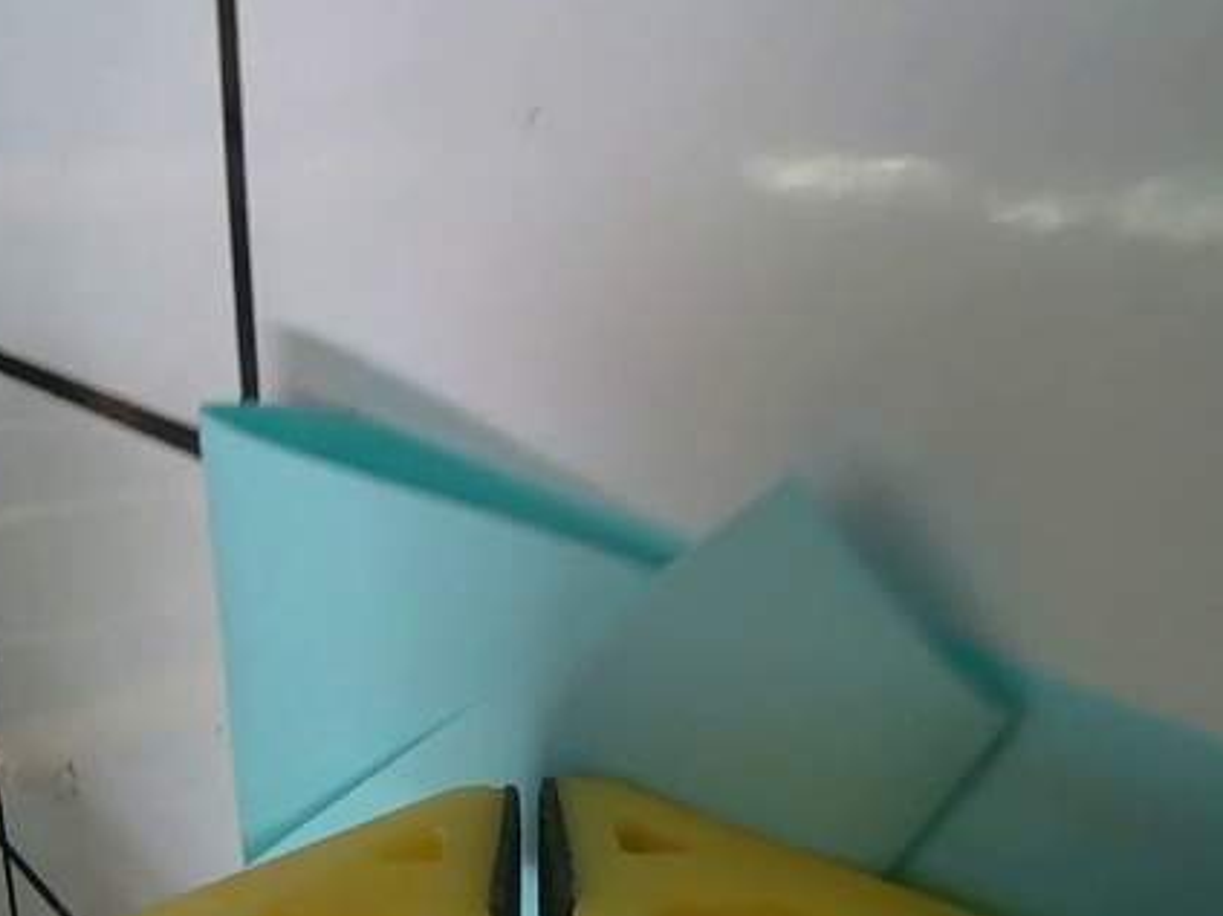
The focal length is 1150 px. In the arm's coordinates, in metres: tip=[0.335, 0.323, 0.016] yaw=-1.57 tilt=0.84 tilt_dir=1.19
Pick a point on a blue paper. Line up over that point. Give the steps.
Blue paper: pixel (1131, 839)
Going straight down, the gripper lands at: (578, 818)
Gap right in the image ≈ 0.043 m
Gap up in the image ≈ 0.015 m
Image right, in the arm's axes = (cos(yaw), sin(yaw)) = (cos(-1.57), sin(-1.57)) = (0.001, -1.000)
Image up, in the arm's axes = (-sin(yaw), cos(yaw)) = (1.000, 0.001)
Move = gap right × image right + gap up × image up = 0.043 × (0.001, -1.000) + 0.015 × (1.000, 0.001) = (0.015, -0.043) m
Goal = tip + move = (0.335, 0.323) + (0.015, -0.043) = (0.350, 0.280) m
Length of the move = √(0.015² + (-0.043)²) = 0.046 m
Lined up already (within 0.02 m)? 0.046 ≥ 0.02, so no
